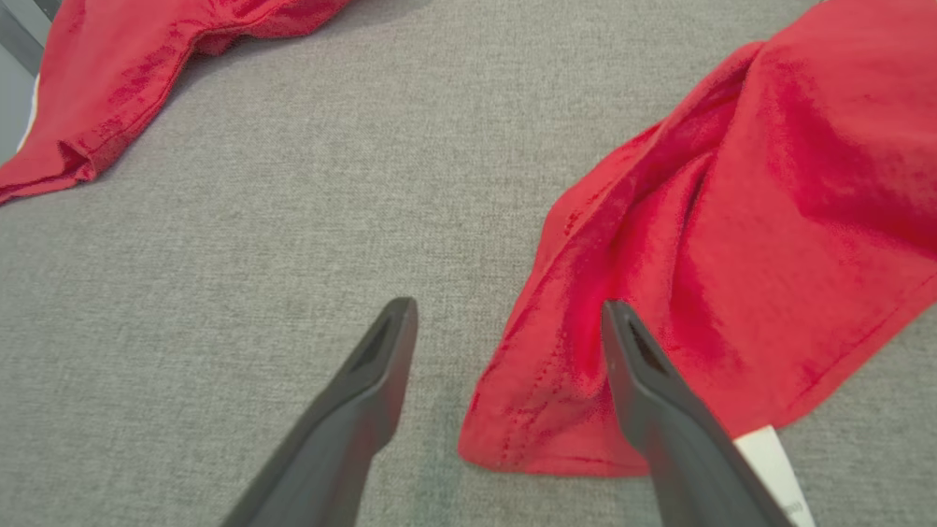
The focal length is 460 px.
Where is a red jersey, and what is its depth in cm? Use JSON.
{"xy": [831, 182], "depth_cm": 14.3}
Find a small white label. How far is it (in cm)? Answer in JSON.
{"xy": [779, 473], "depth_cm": 11.5}
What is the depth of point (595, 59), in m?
0.206
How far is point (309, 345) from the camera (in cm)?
15.0
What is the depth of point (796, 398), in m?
0.124
